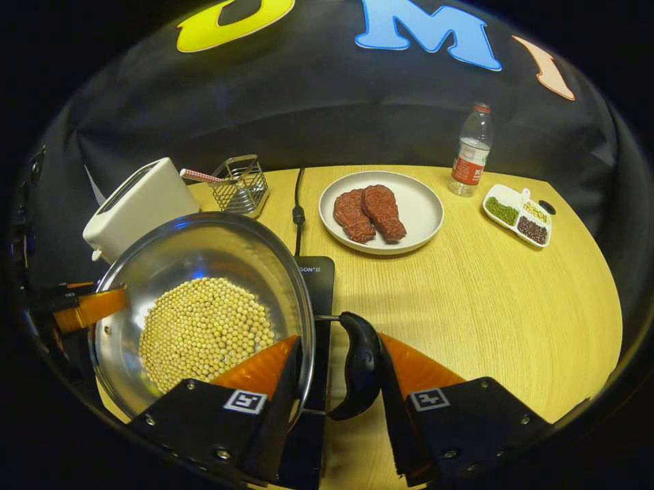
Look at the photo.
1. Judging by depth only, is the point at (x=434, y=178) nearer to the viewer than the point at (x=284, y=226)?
no
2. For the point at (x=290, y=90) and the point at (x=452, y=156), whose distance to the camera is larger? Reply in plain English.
I'd go with the point at (x=452, y=156).
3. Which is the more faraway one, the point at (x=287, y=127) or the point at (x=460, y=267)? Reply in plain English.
The point at (x=287, y=127) is the more distant one.
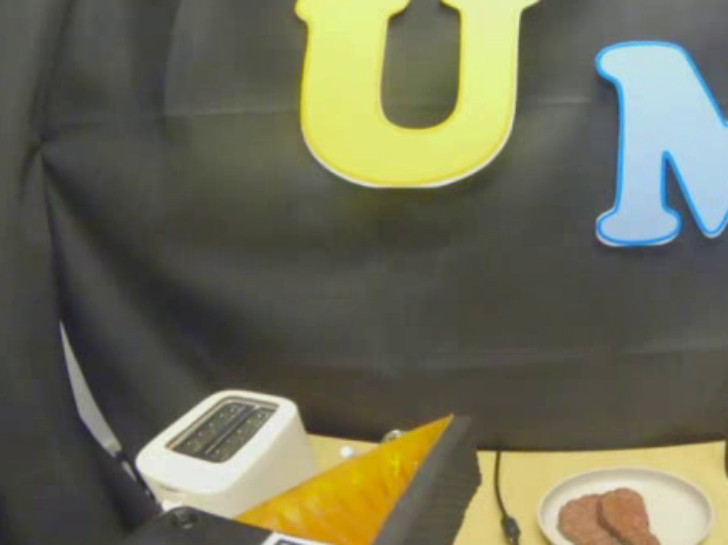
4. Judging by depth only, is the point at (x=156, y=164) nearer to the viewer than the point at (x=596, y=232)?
no
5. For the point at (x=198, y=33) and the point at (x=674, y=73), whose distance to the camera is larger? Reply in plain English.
I'd go with the point at (x=198, y=33).
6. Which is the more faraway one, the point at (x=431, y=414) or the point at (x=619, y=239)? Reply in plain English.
The point at (x=431, y=414) is the more distant one.
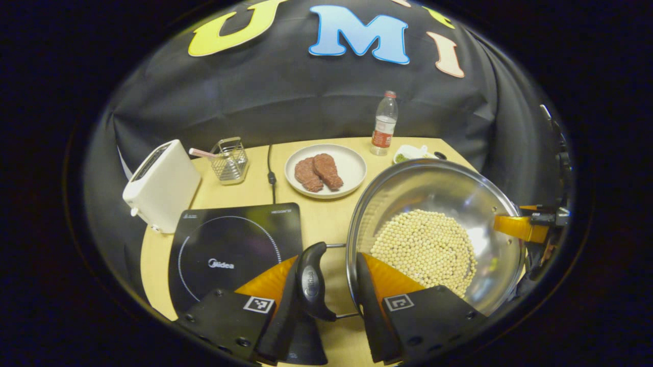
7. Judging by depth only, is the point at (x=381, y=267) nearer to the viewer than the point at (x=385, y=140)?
yes
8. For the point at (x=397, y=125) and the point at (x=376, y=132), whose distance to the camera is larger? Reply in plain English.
I'd go with the point at (x=397, y=125).
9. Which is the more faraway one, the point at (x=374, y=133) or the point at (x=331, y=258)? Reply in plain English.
The point at (x=374, y=133) is the more distant one.
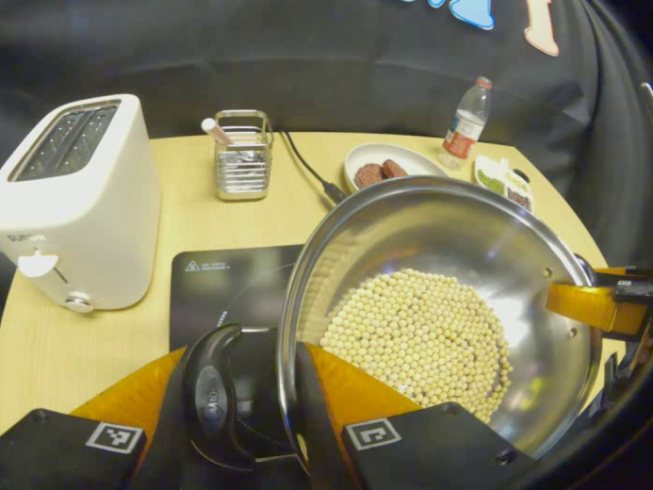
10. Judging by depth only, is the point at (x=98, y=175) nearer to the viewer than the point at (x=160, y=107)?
yes
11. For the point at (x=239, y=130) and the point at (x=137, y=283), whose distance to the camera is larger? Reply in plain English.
I'd go with the point at (x=239, y=130).
